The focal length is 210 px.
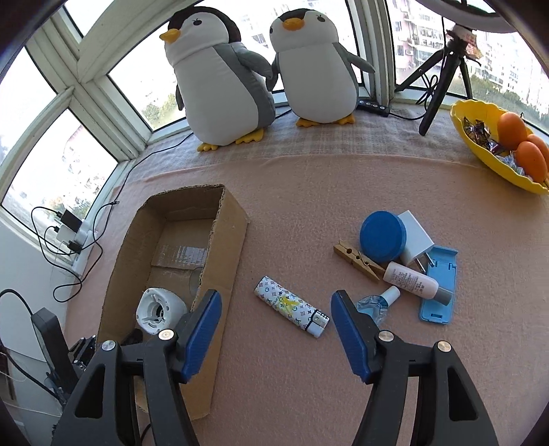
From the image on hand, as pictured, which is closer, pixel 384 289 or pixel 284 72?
pixel 384 289

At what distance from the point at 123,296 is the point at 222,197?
0.681 ft

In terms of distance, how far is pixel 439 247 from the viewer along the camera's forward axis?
169mm

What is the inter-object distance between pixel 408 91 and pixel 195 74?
1.316 feet

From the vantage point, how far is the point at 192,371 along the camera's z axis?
0.215 ft

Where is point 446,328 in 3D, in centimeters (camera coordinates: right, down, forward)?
(16.4, 8.6, 14.0)

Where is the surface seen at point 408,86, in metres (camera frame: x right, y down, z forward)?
(0.273, -0.313, 0.285)

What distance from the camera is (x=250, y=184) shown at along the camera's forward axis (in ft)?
0.992

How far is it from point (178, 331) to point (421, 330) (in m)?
0.197

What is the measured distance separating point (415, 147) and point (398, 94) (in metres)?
0.157

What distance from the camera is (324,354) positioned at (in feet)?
0.564

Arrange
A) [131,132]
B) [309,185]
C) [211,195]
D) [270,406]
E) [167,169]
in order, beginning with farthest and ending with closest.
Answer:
1. [131,132]
2. [167,169]
3. [309,185]
4. [211,195]
5. [270,406]

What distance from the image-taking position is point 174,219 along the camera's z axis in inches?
12.22

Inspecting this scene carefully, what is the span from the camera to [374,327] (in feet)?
0.254

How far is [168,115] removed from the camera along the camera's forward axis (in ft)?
1.635

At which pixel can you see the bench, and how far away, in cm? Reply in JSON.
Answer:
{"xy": [309, 192], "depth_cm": 26.2}

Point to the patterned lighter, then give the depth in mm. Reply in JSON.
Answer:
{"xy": [292, 305], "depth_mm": 194}

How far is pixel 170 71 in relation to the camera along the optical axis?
36.0 cm
